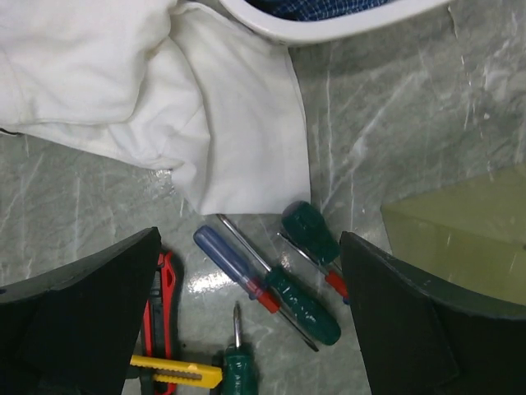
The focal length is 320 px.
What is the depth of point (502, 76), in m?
0.292
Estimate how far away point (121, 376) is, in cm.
11.1
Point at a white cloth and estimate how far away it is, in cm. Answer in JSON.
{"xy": [200, 102], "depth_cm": 27.6}
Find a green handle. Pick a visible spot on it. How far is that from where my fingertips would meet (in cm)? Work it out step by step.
Where the fingertips would meet: at (249, 237), depth ≈ 14.9 cm
Green handle: at (311, 314), depth ≈ 28.9 cm
Forward = object depth − fingertip depth = 28.9 − 14.9 = 14.0 cm
Right of the fingertips ≈ 5.0 cm
Down from the fingertips ≈ 8.6 cm
Total distance = √(forward² + right² + down²) = √(14.0² + 5.0² + 8.6²) = 17.2 cm
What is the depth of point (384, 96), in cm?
29.4
